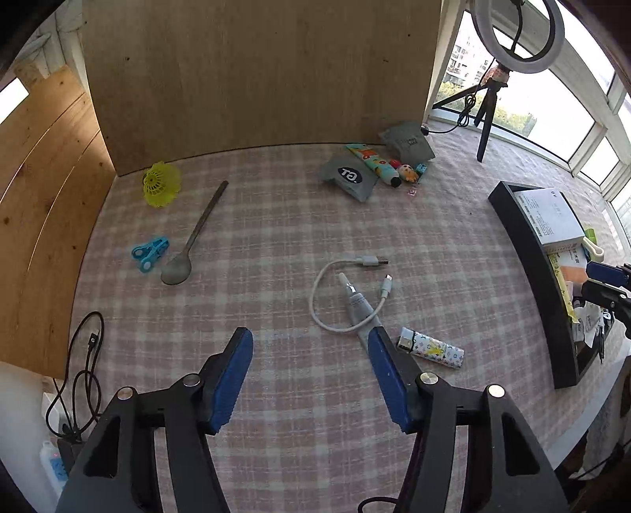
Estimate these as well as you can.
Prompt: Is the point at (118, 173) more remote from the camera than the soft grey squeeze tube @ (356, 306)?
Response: Yes

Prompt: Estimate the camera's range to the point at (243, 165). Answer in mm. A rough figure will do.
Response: 323

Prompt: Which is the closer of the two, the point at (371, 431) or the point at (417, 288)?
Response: point at (371, 431)

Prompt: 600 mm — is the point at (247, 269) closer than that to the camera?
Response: Yes

